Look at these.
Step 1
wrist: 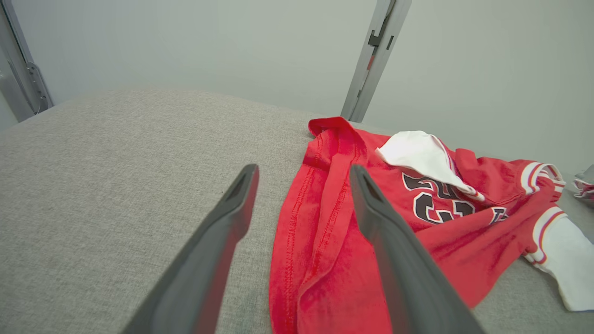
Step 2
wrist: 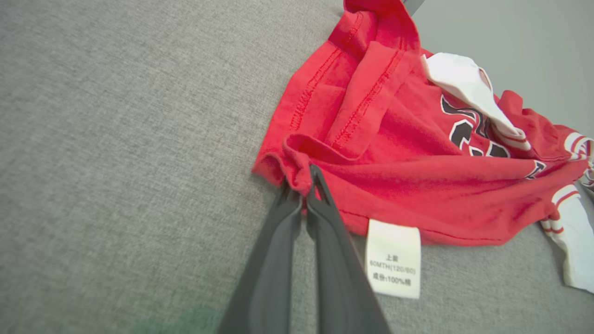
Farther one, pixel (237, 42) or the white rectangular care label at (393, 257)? pixel (237, 42)
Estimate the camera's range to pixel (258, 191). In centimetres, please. 10.8 centimetres
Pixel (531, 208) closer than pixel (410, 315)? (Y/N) N
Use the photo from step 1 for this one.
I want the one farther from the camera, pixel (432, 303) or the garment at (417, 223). the garment at (417, 223)
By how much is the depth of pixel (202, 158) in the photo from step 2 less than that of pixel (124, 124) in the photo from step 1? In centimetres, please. 17.2 centimetres
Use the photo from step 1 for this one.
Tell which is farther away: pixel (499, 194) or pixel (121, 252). pixel (499, 194)
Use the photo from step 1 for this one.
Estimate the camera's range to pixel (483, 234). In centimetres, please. 21.1 centimetres
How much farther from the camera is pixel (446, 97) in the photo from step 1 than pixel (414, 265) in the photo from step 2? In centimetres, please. 56.8 centimetres
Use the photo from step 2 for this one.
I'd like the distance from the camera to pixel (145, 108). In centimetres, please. 10.4 centimetres
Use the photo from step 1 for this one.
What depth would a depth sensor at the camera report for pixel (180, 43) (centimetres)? 61.4 centimetres
